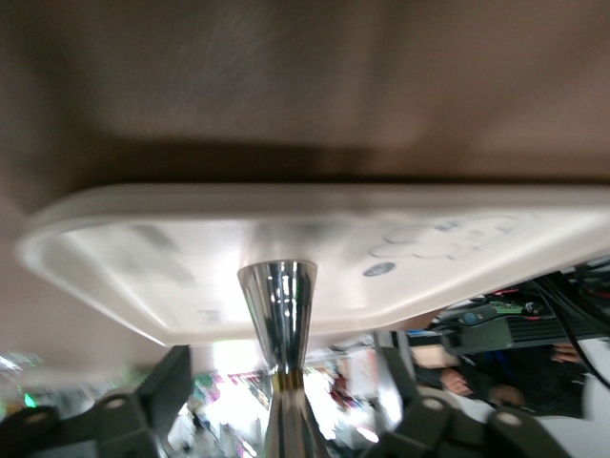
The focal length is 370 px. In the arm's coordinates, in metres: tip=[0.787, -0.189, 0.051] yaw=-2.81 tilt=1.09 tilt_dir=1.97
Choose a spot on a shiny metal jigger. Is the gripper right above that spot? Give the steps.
Shiny metal jigger: pixel (278, 286)
Spot straight below the gripper: (284, 372)
Offset right in the picture: about 0.003 m
Offset up in the picture: about 0.011 m
Picture right, in the arm's axes = (cos(yaw), sin(yaw)) = (cos(-2.81), sin(-2.81)) = (-0.946, -0.326)
Picture up, in the arm's axes = (-sin(yaw), cos(yaw)) = (0.326, -0.946)
Move = offset right * picture right + offset up * picture up = 0.003 * (-0.946, -0.326) + 0.011 * (0.326, -0.946) = (0.001, -0.011) m
Goal = tip + move = (0.787, -0.189) + (0.001, -0.011) = (0.788, -0.200) m
Length of the move = sqrt(0.001^2 + (-0.011)^2) = 0.011 m
Lined up (within 0.02 m)? 0.011 < 0.02, so yes
